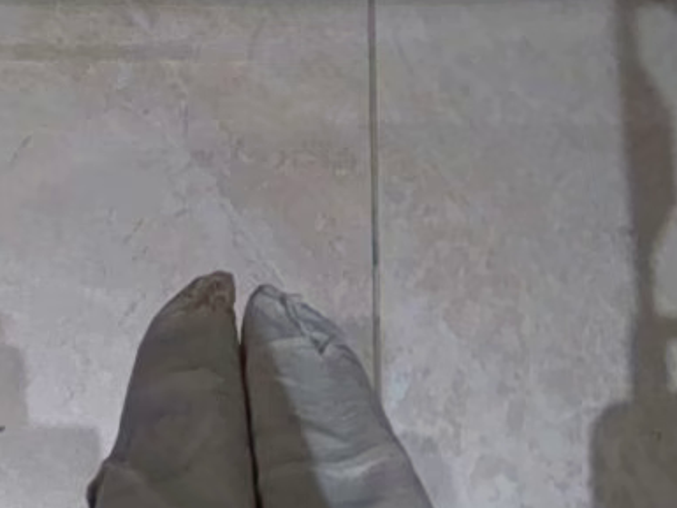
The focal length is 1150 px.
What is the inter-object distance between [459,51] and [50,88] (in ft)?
0.761

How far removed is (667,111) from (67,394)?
0.372 meters

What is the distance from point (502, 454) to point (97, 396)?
0.223 m

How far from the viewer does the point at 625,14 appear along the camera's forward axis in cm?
71.7

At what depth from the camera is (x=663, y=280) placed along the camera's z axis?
0.686m

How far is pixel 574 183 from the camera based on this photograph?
690mm

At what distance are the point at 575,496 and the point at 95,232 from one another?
29.9cm

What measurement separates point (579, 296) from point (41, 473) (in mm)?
312

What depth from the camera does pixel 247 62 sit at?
2.211ft

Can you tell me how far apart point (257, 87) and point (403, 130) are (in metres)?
0.085

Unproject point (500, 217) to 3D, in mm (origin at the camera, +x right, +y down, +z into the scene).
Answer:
(86, -19, 679)

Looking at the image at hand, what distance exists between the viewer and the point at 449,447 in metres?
0.646

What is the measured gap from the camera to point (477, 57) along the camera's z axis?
27.44 inches

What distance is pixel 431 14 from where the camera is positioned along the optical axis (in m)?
0.698

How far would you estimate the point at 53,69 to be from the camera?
2.143 ft

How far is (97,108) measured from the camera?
2.143 ft

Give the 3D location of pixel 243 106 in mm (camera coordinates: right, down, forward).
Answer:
(-56, -83, 668)

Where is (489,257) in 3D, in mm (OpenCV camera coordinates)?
(80, 3, 673)
